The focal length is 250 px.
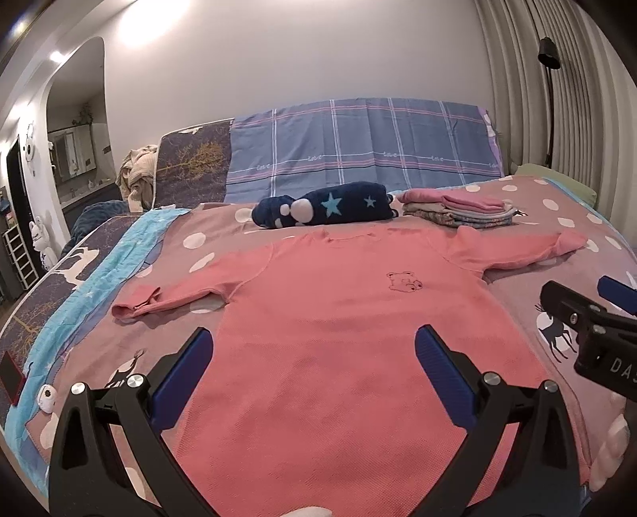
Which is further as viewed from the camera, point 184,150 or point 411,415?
point 184,150

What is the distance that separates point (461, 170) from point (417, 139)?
27.2 centimetres

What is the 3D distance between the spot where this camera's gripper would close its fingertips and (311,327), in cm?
16.6

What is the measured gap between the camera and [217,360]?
0.25m

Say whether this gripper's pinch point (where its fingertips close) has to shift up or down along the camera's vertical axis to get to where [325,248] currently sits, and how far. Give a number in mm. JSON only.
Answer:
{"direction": "up", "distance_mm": 53}

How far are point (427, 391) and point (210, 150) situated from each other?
4.421 feet

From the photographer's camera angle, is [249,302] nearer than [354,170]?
Yes

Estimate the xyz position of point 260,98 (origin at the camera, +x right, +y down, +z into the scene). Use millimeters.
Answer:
(-303, -889, 1124)

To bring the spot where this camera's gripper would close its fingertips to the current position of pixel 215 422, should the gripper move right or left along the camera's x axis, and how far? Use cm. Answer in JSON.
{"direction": "left", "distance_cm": 9.5}

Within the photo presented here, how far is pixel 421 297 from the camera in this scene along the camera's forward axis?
1.001 feet

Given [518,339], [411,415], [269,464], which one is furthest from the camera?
[518,339]

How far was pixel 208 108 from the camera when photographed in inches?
44.87

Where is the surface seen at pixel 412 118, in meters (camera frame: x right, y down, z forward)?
(0.500, -0.722, 1.042)

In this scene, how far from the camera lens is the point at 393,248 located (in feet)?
1.41

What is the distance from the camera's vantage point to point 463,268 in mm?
337

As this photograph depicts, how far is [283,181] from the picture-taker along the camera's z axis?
106.9 centimetres

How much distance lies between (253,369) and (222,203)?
0.73 m

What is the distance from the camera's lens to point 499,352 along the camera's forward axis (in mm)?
195

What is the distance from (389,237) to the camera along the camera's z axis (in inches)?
18.13

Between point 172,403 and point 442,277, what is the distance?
14.23 inches

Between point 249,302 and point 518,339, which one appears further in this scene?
point 249,302

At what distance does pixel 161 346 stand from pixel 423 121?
4.492 feet

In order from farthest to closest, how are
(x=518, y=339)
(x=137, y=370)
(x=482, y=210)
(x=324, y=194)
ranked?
(x=324, y=194), (x=482, y=210), (x=137, y=370), (x=518, y=339)

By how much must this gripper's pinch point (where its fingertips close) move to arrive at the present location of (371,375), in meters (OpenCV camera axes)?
(0.056, 0.081, 0.089)

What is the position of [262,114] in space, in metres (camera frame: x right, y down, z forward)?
(-0.283, -0.770, 1.123)

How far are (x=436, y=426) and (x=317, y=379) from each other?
0.12 metres

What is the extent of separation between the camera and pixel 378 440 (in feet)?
0.51
